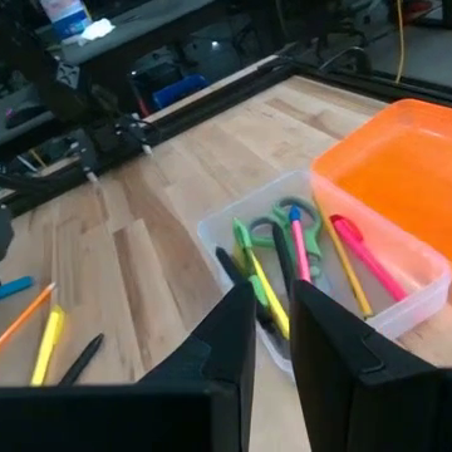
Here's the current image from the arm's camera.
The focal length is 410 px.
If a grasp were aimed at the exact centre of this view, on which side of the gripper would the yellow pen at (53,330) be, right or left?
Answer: Left.
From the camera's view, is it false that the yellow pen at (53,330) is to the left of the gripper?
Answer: No.
